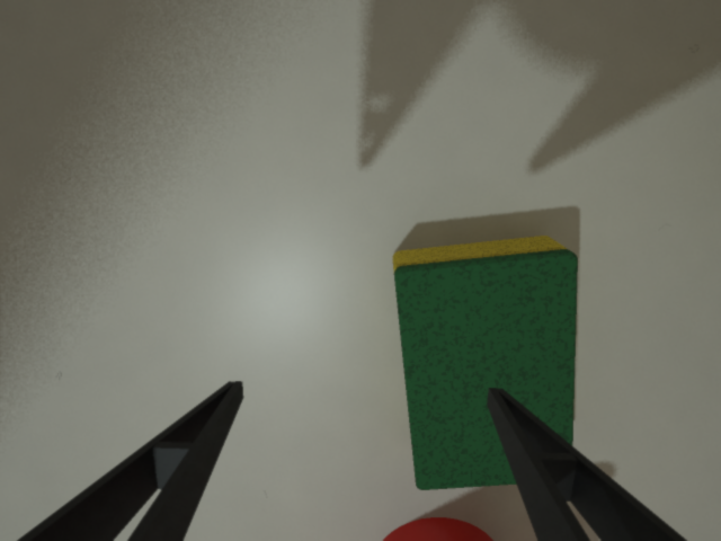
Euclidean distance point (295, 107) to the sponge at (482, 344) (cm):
11.3
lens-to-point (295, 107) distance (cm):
17.0
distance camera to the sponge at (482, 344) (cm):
16.7
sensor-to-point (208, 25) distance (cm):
16.3
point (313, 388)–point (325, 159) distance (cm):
10.3
